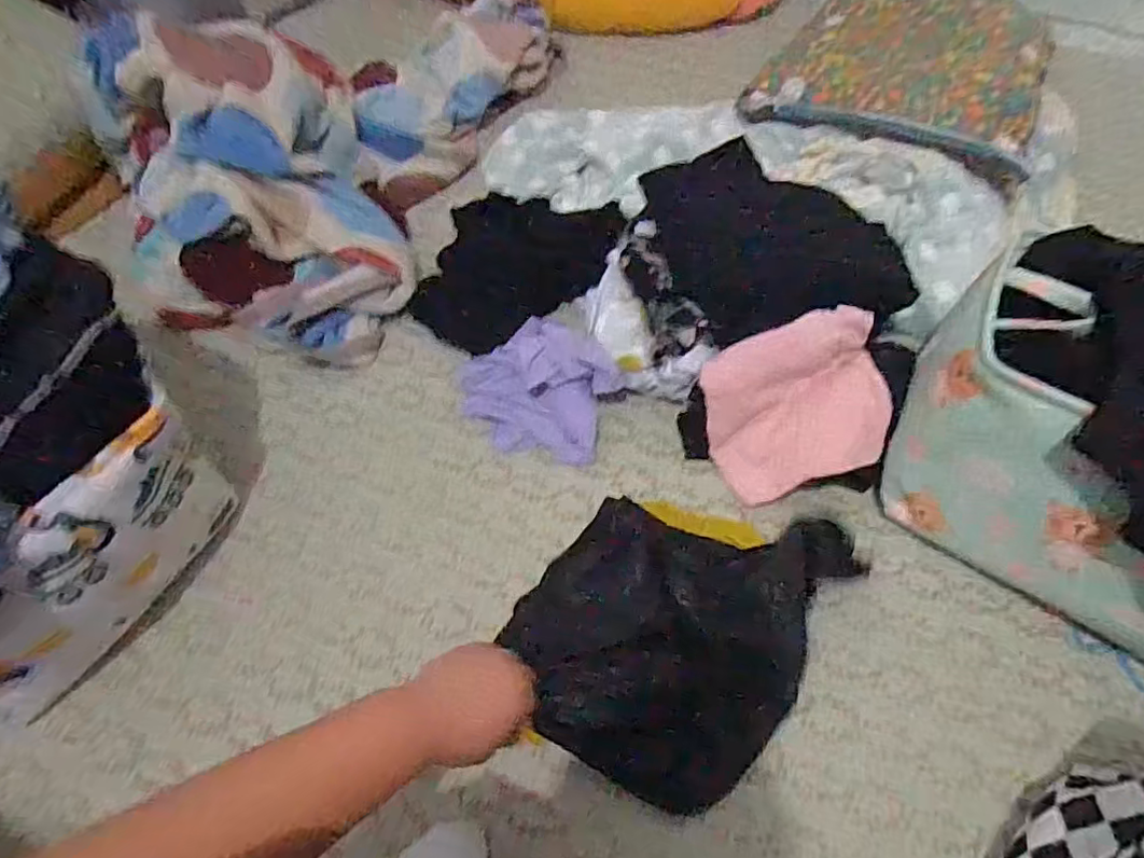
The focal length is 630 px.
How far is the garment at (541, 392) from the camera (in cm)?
77.3
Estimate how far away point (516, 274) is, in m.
0.837
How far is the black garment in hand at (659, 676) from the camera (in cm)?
61.3
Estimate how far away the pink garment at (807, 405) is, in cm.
71.3
